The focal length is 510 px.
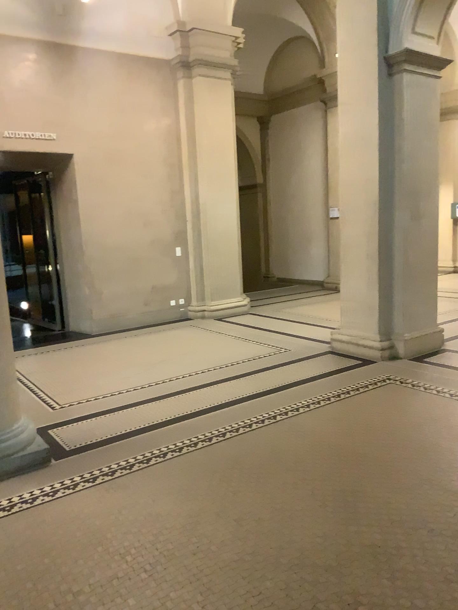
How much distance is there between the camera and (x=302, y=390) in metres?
4.57

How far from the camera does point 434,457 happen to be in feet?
10.6

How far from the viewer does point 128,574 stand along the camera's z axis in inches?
90.4

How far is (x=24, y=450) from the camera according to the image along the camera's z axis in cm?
339

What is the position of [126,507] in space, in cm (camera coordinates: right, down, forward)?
(-57, 117, 283)

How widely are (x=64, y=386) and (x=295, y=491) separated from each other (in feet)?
9.05

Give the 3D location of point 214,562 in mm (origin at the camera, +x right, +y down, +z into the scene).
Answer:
(-61, 1218, 2340)

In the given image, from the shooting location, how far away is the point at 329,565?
2287mm

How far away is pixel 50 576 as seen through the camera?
231 centimetres

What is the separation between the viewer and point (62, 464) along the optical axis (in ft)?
11.2

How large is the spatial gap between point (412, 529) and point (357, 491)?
1.37 feet

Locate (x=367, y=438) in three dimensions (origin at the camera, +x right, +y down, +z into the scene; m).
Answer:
(0.98, 0.99, 3.57)

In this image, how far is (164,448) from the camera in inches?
141

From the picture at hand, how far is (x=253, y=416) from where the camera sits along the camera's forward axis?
4.06m

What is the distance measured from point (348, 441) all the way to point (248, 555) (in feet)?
4.61

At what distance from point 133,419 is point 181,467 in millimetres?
992
